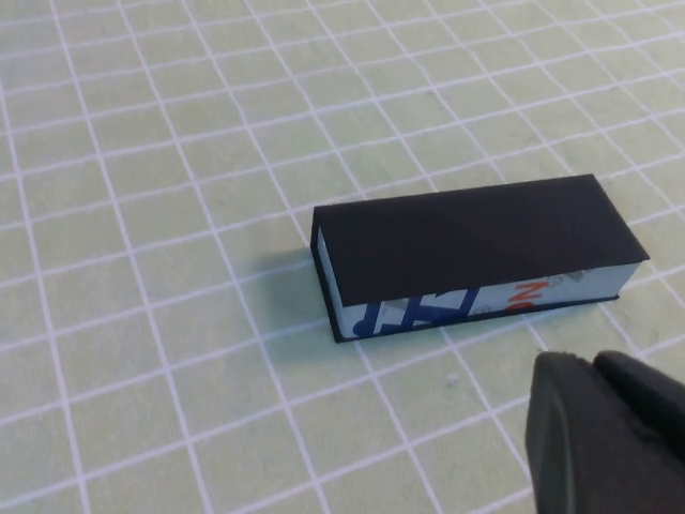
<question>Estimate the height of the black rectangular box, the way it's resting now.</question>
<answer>approx. 4.2 cm</answer>
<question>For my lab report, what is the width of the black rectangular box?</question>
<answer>approx. 7.2 cm</answer>
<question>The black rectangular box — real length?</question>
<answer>approx. 17.3 cm</answer>
